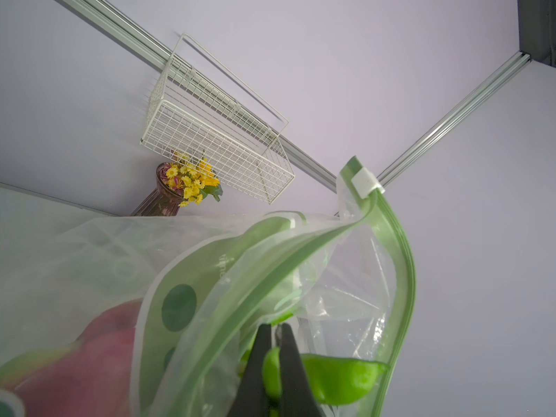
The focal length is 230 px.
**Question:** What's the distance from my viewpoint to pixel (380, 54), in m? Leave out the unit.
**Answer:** 0.521

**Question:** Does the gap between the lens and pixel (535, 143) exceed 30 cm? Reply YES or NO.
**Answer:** YES

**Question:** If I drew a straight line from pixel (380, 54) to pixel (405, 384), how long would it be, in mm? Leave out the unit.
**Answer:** 769

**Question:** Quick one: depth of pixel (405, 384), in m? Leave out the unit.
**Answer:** 0.619

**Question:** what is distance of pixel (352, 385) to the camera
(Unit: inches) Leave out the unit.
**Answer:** 3.3

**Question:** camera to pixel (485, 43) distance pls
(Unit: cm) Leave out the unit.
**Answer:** 57.4

